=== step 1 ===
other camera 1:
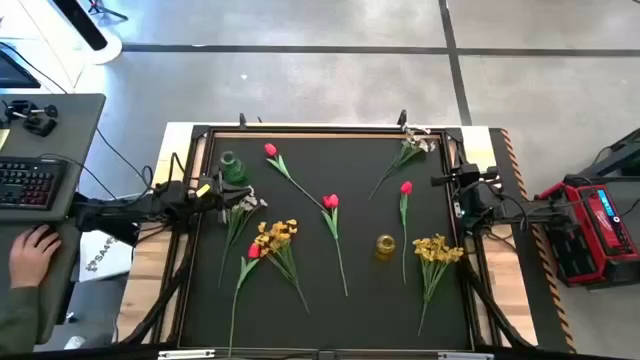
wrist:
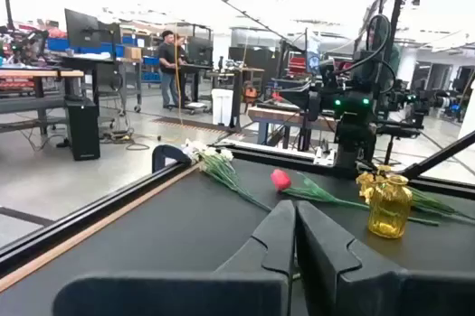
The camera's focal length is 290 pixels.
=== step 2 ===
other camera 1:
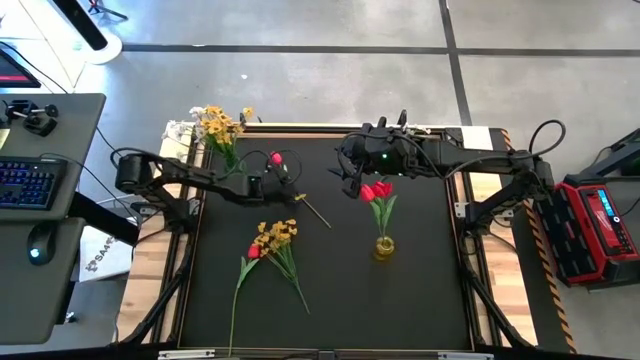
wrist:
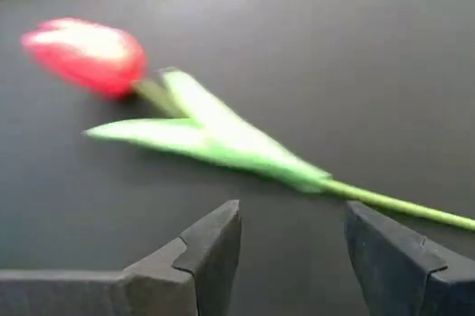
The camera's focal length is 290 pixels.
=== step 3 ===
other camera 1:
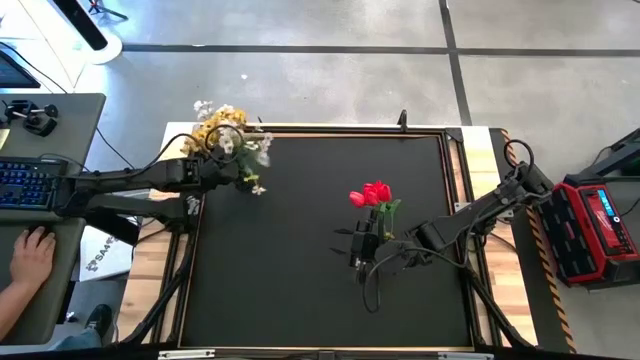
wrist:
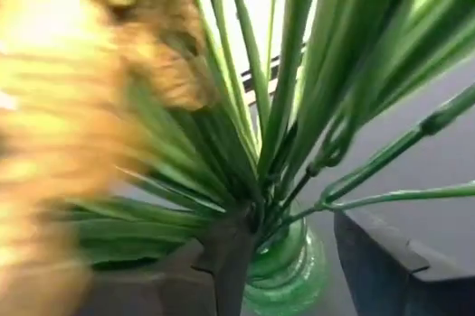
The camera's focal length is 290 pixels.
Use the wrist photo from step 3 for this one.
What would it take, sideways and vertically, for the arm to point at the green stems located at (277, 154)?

0.7 cm left; 2.0 cm up

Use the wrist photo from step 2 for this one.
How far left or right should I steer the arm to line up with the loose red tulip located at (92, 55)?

9.1 cm left

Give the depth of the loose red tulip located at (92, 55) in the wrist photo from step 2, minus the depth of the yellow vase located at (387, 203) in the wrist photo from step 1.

-33.6 cm

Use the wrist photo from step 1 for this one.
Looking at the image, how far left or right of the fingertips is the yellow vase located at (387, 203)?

17.8 cm right

